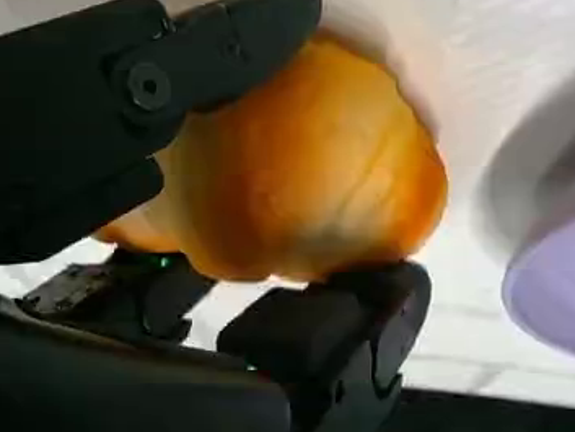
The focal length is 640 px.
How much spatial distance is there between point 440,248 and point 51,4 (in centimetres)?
15.4

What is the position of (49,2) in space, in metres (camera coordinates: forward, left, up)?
(0.149, 0.055, 0.049)

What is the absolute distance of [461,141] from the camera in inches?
6.83

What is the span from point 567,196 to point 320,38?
0.071 m

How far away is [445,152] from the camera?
0.180 metres

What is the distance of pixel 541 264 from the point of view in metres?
0.199

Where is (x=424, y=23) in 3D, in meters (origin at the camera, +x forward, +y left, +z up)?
(0.137, -0.029, 0.041)

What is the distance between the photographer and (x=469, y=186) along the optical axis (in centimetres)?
19.4

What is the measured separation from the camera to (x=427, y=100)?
16.0 cm

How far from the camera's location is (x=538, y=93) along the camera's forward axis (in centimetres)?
15.1

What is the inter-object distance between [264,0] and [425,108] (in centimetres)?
7.3

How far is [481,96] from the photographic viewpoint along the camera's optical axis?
0.155 m

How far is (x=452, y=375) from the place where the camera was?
0.413 m

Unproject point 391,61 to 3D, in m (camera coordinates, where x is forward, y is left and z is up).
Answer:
(0.149, -0.024, 0.036)

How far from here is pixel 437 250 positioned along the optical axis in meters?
0.238

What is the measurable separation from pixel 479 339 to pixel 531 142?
189 millimetres

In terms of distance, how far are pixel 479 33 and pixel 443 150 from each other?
0.047 metres
